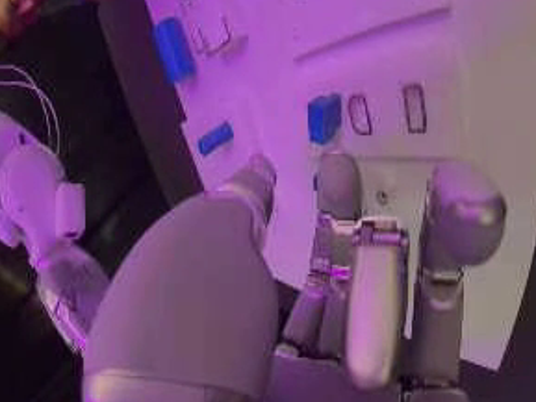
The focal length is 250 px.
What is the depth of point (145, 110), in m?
0.394
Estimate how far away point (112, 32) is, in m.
0.382
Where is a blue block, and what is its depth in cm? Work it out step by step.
Pixel: (171, 43)
Opposite edges: (164, 22), (183, 77)
Apparent span = √((183 - 164)² + (77 - 22)²) = 58 px
True span ≈ 5.4 cm
Distance from the camera = focal length × true span / apparent span = 250 × 5.4 / 58 = 23.3 cm
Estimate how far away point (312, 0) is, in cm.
12.5
